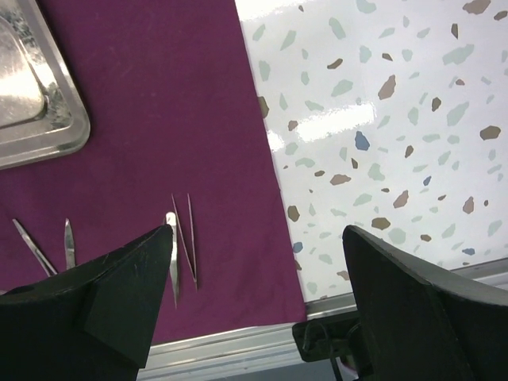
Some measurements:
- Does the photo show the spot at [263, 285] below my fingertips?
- Yes.
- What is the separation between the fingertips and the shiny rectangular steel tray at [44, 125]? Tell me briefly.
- I estimate 10.6 inches.
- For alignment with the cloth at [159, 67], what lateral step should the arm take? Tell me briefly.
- Roughly 3.5 inches to the left for the cloth.
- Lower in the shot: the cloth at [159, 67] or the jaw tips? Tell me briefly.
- In the shot, the jaw tips appear lower than the cloth at [159, 67].
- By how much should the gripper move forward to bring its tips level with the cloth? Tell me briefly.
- Around 7.2 inches forward.
